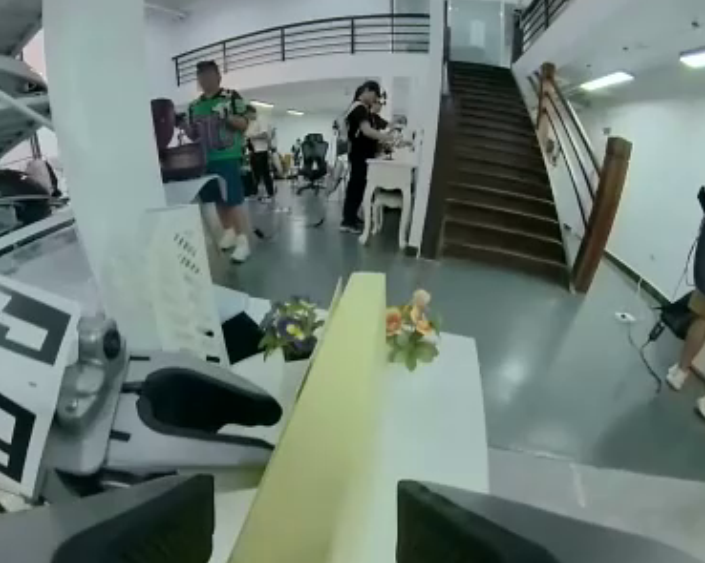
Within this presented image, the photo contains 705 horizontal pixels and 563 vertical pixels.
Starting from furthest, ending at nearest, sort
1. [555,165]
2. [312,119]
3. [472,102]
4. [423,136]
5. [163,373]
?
1. [312,119]
2. [472,102]
3. [555,165]
4. [423,136]
5. [163,373]

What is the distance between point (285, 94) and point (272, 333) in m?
6.792

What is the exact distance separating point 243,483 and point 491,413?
125.0cm

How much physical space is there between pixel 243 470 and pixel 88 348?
10.6 centimetres

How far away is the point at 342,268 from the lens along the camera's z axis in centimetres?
234.5

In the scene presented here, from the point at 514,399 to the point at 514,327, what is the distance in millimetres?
632

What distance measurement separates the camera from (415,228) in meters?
2.533

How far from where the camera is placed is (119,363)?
12.9cm

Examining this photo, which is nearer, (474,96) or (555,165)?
(555,165)

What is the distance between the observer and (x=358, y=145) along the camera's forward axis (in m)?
2.908

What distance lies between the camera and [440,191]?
7.605 ft

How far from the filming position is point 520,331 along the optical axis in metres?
1.657

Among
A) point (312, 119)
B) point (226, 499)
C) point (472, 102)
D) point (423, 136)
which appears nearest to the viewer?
point (226, 499)

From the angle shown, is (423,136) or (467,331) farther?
(423,136)

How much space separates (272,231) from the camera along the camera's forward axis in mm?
3171

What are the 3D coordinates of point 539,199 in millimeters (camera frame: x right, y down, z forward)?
(1911, -886, 2822)

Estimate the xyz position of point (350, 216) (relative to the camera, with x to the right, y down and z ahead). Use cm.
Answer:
(-1.4, -70.8, 321.3)

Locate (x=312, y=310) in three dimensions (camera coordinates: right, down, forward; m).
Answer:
(-0.061, 0.043, 0.443)

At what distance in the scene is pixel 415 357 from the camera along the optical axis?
435 millimetres

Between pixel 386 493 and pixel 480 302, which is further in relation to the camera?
pixel 480 302

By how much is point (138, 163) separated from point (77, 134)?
21.6cm

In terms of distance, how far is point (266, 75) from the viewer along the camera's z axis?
218.04 inches
